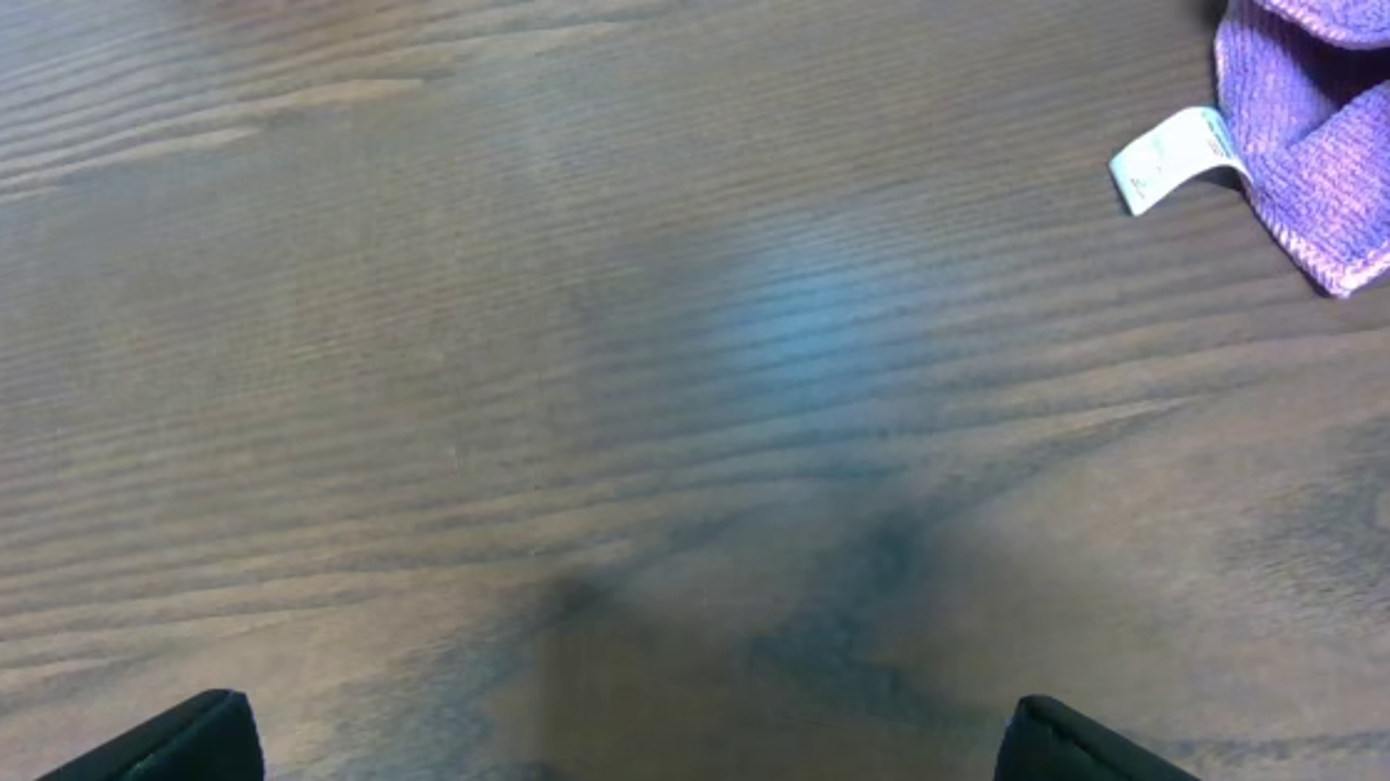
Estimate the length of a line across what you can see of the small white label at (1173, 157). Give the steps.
Physical size ≈ 2.9 cm
Opposite edges: (1116, 177), (1229, 139)
Size in pixels = sqrt((1229 - 1116)^2 + (177 - 139)^2) = 119 px
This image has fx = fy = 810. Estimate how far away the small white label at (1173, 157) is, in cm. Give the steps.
Distance from the camera = focal length * physical size / size in pixels = 810 * 2.9 / 119 = 19.7 cm
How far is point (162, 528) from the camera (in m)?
0.22
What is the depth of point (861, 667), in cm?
17.1
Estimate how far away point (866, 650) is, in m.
0.17
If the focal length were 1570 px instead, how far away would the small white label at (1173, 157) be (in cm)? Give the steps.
Distance from the camera = focal length * physical size / size in pixels = 1570 * 2.9 / 119 = 38.3 cm
